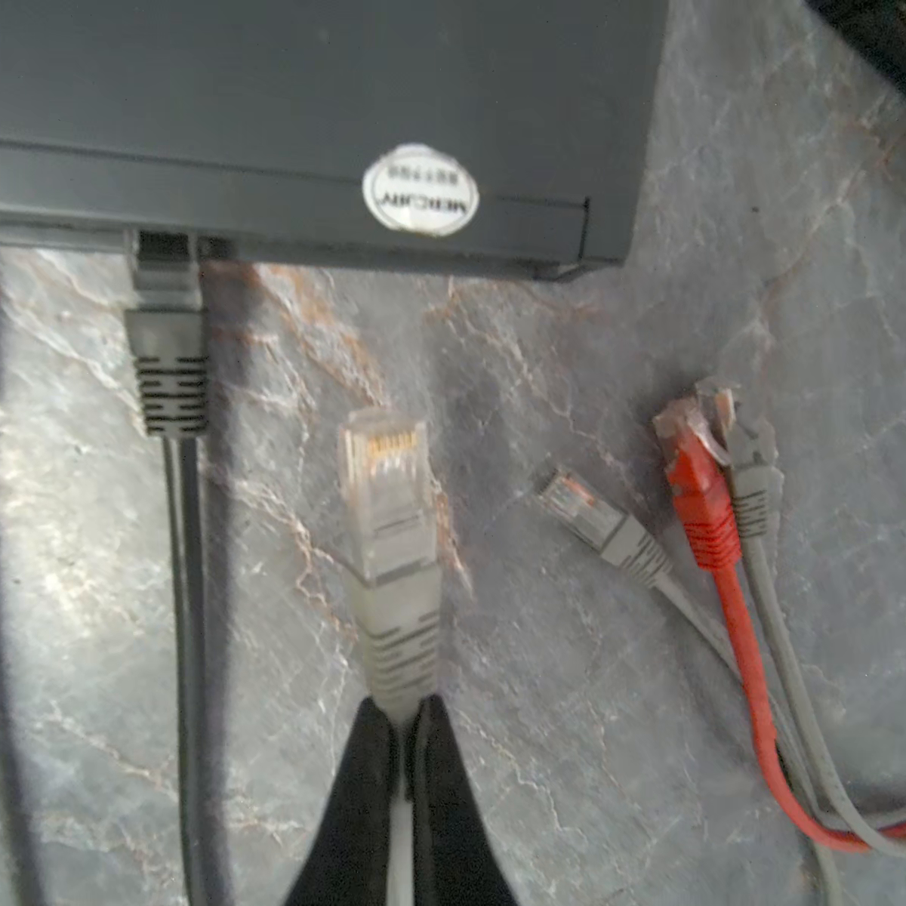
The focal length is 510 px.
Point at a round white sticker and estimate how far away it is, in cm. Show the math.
Location: (420, 190)
Opposite edges: (363, 179), (479, 199)
Span in the image = sqrt((479 - 363)**2 + (199 - 179)**2) = 118 px
True span ~ 2.0 cm
Depth = focal length * true span / span in the image = 510 * 2.0 / 118 = 8.6 cm
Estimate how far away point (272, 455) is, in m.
0.12
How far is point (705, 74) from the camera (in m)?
0.12
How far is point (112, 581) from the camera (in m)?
0.11
